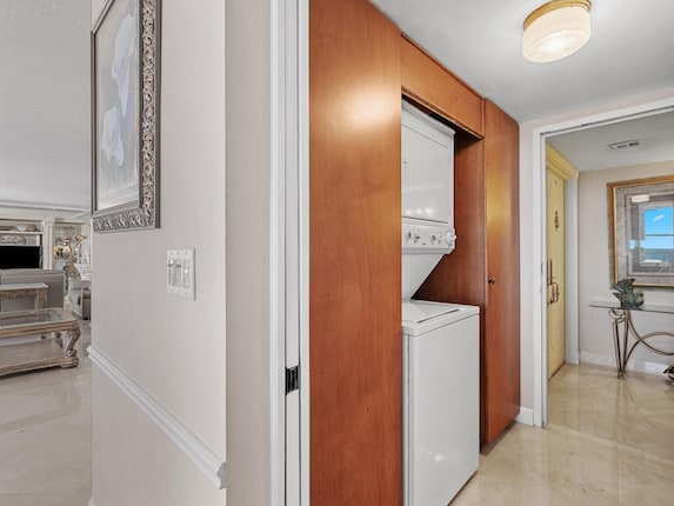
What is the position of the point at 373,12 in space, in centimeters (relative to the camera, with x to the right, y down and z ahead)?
(13, -84, 128)

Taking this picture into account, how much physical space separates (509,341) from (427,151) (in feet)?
4.63

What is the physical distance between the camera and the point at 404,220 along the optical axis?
67.0 inches

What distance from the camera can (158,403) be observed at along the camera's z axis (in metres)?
1.13

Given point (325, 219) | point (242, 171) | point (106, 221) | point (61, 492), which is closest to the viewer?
point (242, 171)

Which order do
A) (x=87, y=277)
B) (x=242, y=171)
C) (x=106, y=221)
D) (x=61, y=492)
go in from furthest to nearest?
(x=87, y=277) → (x=61, y=492) → (x=106, y=221) → (x=242, y=171)

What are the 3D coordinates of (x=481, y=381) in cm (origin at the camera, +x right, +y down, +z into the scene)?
(84, 75, 215)

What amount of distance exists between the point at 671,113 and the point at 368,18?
2.45 meters

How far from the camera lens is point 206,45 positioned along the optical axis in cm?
92

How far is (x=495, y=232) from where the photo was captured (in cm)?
221

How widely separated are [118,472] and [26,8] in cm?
201

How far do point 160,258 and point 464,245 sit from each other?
1664mm

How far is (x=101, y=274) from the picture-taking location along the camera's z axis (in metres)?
1.57

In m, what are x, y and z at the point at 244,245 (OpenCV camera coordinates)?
(-0.20, -0.02, 0.79)

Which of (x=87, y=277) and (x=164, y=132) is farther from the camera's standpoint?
(x=87, y=277)

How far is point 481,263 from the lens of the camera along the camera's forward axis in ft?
6.90

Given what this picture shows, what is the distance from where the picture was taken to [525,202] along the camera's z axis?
2568mm

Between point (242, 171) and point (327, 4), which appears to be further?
point (327, 4)

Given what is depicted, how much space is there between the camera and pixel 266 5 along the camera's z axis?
0.77m

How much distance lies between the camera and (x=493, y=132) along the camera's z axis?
2224 millimetres

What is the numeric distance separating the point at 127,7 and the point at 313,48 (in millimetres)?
746

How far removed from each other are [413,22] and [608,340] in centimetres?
388

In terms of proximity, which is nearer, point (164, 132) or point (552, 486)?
point (164, 132)
